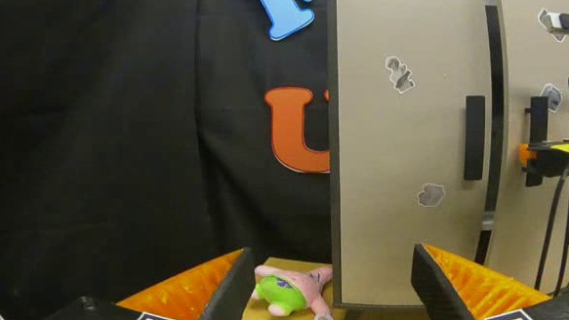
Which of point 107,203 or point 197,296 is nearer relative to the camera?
point 197,296

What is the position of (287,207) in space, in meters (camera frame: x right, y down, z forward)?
(0.006, 0.182, 1.043)

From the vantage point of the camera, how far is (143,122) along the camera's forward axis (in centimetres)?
80.4

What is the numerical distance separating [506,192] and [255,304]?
73.7 cm

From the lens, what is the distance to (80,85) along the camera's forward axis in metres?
0.612

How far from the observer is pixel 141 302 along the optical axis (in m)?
0.096

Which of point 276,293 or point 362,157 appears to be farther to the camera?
point 276,293

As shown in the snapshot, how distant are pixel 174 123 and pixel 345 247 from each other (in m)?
0.647

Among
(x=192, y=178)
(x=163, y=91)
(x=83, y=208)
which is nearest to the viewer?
(x=83, y=208)

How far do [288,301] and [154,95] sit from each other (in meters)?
0.720

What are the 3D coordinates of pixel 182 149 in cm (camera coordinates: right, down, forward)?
(-32.0, -2.8, 94.8)

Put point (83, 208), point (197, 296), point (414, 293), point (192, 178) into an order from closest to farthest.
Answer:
point (197, 296) → point (414, 293) → point (83, 208) → point (192, 178)

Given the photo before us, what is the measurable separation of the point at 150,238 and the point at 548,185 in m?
0.958

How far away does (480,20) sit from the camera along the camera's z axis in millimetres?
357

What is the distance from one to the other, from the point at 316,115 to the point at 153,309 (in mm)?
900

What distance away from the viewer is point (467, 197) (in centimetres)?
44.0

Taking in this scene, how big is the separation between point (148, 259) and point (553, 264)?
3.255 feet

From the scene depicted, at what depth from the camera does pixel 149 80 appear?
2.636ft

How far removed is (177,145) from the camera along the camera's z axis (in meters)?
0.927

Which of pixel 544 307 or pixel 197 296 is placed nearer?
pixel 544 307

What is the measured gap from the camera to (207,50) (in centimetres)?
97.3

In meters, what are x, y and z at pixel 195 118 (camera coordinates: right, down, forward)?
(-0.298, -0.147, 1.000)

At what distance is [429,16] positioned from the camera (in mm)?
386
